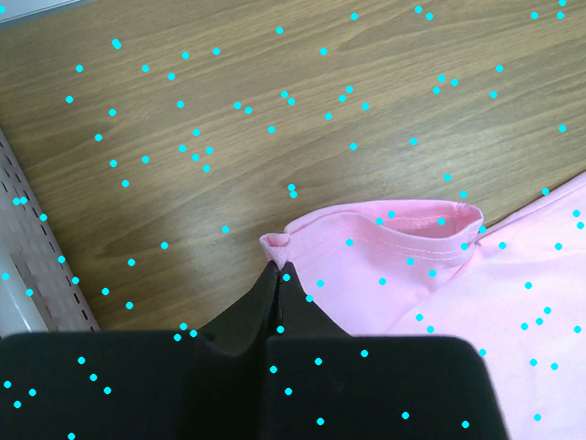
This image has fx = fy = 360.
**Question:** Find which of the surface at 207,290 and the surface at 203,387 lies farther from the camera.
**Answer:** the surface at 207,290

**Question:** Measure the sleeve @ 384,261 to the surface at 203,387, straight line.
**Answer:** ~20.2 cm

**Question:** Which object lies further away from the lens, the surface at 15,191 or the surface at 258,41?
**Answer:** the surface at 258,41

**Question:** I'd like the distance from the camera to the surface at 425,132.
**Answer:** ~22.8 cm

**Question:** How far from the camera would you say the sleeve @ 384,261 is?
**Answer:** ~23.0 cm

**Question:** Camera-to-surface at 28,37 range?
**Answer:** ~21.2 cm

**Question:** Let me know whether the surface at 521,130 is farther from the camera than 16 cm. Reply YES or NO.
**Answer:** YES

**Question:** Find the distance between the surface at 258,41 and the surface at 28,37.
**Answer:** ~13.6 cm

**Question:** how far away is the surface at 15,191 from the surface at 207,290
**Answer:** ~11.4 cm

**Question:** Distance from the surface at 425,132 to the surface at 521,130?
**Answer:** ~6.5 cm

